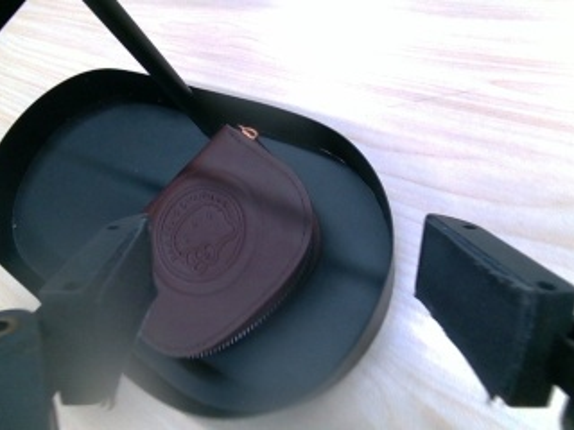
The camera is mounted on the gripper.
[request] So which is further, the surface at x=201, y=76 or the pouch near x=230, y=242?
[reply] The surface at x=201, y=76
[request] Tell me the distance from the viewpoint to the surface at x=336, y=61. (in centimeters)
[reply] 25.1 cm
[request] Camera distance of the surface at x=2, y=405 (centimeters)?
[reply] 4.5 cm
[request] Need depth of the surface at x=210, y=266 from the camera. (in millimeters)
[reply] 179 mm
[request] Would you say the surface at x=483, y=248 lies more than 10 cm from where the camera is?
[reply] No
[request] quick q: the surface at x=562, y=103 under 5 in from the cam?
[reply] No
